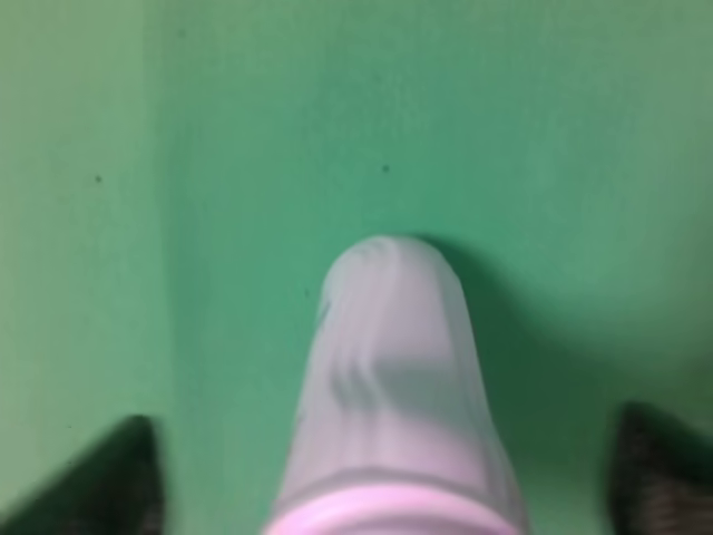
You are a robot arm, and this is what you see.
1. Less than 30 cm from the camera: is that where the point at <227, 165> is?
[A] Yes [B] No
A
2. What distance separates the point at <439, 237> from the point at <575, 490>?
[A] 14.2 cm [B] 20.7 cm [C] 6.6 cm [D] 9.7 cm
D
3. Could you tell me how far apart the point at <284, 191> and the point at <172, 241> really are?
[A] 5.4 cm [B] 3.6 cm [C] 2.4 cm
B
